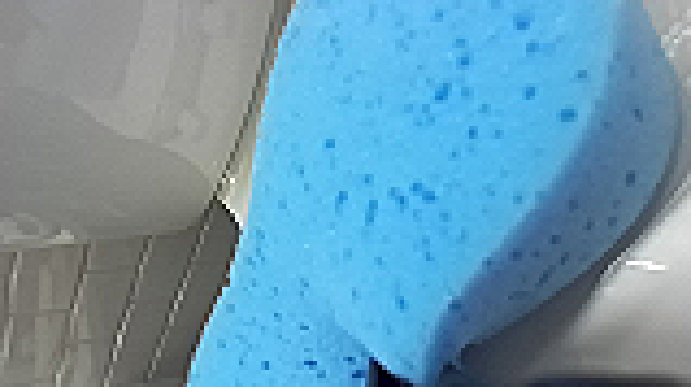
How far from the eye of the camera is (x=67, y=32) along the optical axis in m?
0.258

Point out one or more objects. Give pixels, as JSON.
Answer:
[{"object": "white lid", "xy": [636, 319]}, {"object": "sponge", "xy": [441, 189]}]

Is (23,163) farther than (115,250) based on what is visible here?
No

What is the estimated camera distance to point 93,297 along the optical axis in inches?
23.15

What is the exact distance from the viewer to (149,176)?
13.31 inches

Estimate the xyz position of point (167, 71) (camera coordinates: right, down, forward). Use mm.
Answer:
(-142, -97, 301)

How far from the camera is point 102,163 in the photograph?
0.312 metres

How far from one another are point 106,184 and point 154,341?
521 mm

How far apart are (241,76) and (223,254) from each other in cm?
45.0

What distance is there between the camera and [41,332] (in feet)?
1.873

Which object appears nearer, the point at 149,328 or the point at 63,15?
the point at 63,15

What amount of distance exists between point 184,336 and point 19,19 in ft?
2.207

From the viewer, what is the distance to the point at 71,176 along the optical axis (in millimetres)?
307

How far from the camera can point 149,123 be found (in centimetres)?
31.2

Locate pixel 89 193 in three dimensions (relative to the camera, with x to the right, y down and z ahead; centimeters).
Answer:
(-22.3, 0.0, 32.3)

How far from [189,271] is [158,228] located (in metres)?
0.313

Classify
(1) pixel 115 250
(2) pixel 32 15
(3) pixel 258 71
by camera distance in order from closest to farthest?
1. (2) pixel 32 15
2. (3) pixel 258 71
3. (1) pixel 115 250

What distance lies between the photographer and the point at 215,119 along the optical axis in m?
0.338
